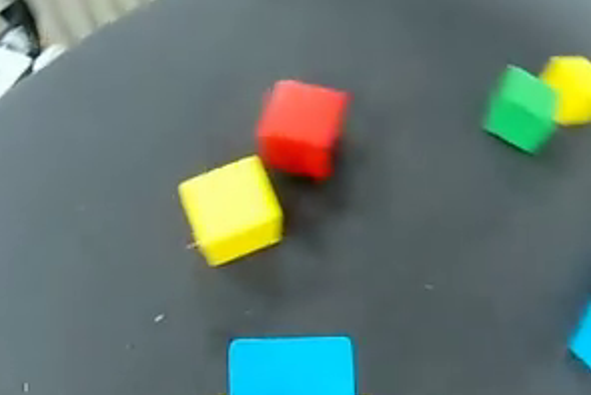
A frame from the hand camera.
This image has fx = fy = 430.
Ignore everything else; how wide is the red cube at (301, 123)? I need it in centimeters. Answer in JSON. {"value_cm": 3}
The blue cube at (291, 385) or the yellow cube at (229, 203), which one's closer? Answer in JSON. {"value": "blue cube"}
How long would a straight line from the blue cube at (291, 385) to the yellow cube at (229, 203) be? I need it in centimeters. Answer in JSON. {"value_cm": 9}
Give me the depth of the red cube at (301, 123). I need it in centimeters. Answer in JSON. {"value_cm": 17}
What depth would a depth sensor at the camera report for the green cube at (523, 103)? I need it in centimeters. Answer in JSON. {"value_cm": 19}
